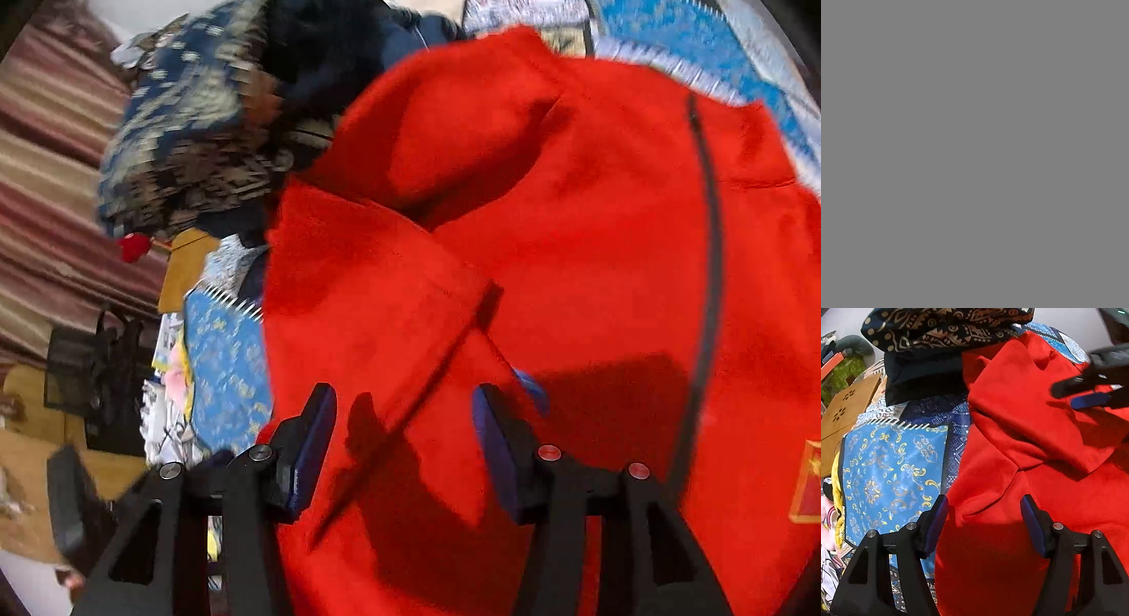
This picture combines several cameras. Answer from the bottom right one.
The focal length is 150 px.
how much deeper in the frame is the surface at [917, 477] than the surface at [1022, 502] Subtracting the depth of the surface at [1022, 502] from that of the surface at [917, 477] gives 58 mm.
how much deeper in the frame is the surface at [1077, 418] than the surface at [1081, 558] Subtracting the depth of the surface at [1081, 558] from that of the surface at [1077, 418] gives 80 mm.
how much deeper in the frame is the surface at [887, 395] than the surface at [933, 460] Subtracting the depth of the surface at [933, 460] from that of the surface at [887, 395] gives 44 mm.
